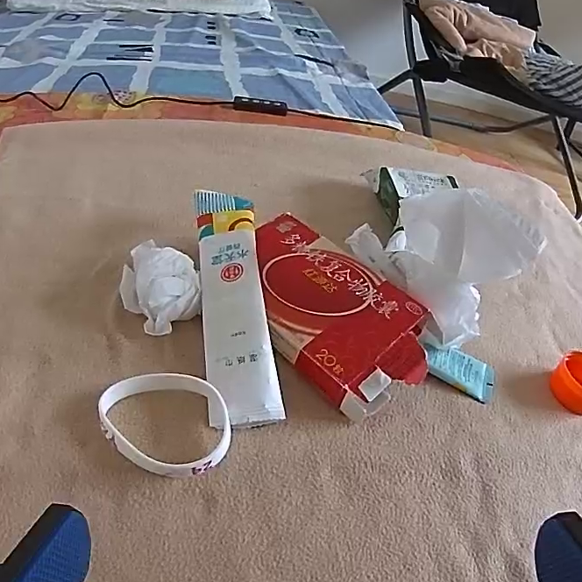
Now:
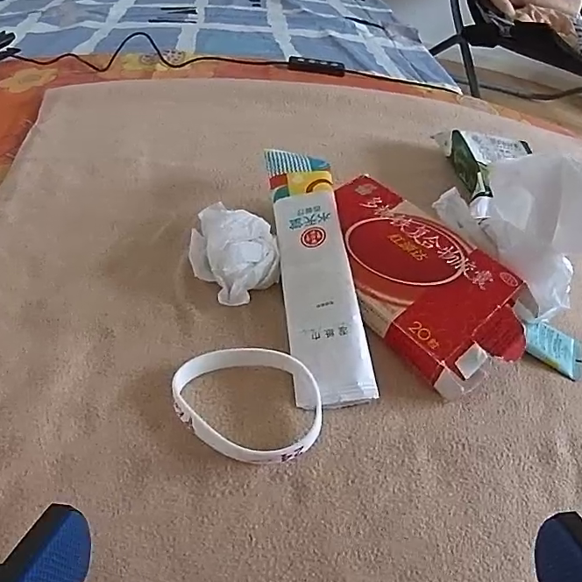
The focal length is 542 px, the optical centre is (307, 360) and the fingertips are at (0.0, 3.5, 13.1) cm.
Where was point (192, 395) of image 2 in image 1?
[116, 416]
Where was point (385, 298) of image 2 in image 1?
[295, 328]
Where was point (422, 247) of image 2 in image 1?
[333, 280]
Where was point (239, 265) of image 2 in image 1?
[162, 298]
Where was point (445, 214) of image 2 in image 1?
[358, 249]
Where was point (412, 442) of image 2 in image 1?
[316, 460]
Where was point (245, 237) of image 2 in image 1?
[169, 273]
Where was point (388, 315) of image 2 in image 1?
[298, 344]
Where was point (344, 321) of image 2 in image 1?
[254, 349]
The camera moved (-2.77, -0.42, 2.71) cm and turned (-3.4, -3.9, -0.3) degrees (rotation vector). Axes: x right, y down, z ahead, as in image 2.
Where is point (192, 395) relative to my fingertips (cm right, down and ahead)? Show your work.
Match in image 1: (116, 416)
Lens distortion: too large to triangulate
Depth by eye ≈ 25.9 cm
Right of the camera = (x − centre x) × depth / focal length = (192 − 307) × 25.9 / 542 = -5.5 cm
Down from the camera = (y − centre y) × depth / focal length = (395 − 360) × 25.9 / 542 = 1.7 cm
Offset = (right, down, depth) − fingertips = (-5.5, 1.7, 25.9) − (0.0, 3.5, 13.1) = (-5.5, -1.8, 12.8) cm
Between the fingers? no
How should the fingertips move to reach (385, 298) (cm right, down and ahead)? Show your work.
Match in image 1: (295, 328)
Lens distortion: small
With the camera's turn undone = (295, 328) rotated by (3.4, 3.9, 0.3) degrees = (332, 296)
Disparity in x = 332 − 385 = -53 px
Pixels from centre = 332 − 307 = 25 px
Depth = (focal length × move right − pixels from centre × move ahead) / disparity = (542 × (-2.77) − 25 × 2.71) / (-53) = (-1501.34 − 67.75) / (-53) = -1569.09 / (-53) = 29.6 cm
Right of the camera = (x − centre x) × depth / focal length = (385 − 307) × 29.6 / 542 = 4.3 cm
Down from the camera = (y − centre y) × depth / focal length = (298 − 360) × 29.6 / 542 = -3.4 cm
Offset = (right, down, depth) − fingertips = (4.3, -3.4, 29.6) − (0.0, 3.5, 13.1) = (4.3, -6.9, 16.5) cm
Between the fingers? no
